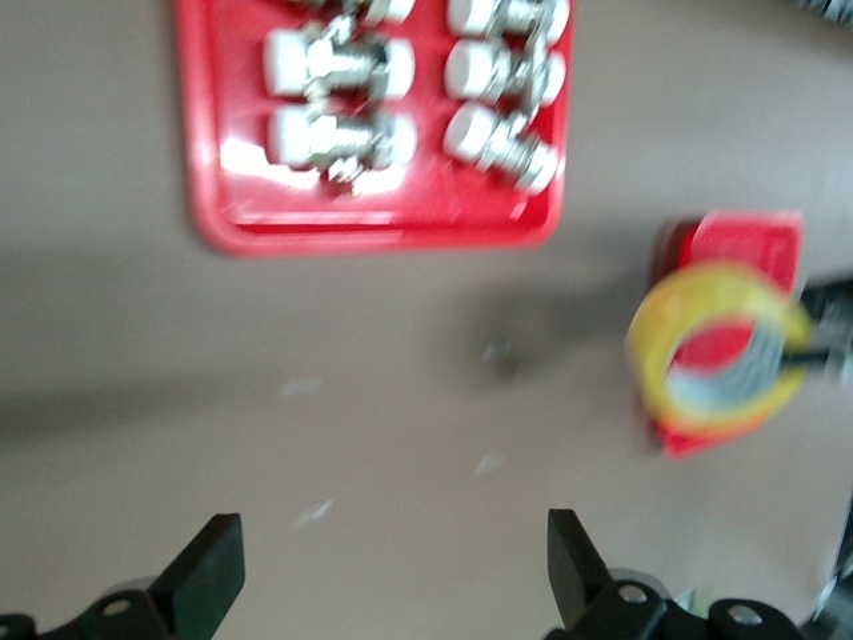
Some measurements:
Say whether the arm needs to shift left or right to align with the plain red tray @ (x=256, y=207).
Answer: The answer is left.
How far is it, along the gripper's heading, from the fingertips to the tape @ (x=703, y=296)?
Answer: Still 26.0 cm.
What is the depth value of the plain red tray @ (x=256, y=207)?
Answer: The camera is 39.8 cm from the plain red tray @ (x=256, y=207).
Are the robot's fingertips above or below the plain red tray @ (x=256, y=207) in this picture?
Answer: The robot's fingertips appear below the plain red tray @ (x=256, y=207) in the picture.
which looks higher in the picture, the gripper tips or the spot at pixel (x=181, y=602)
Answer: The gripper tips are higher in the picture.
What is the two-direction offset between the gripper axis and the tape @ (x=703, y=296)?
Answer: That's 23.1 cm to the right and 6.3 cm up.
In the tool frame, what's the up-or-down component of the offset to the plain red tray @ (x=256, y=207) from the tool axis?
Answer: Roughly 13.3 cm up.
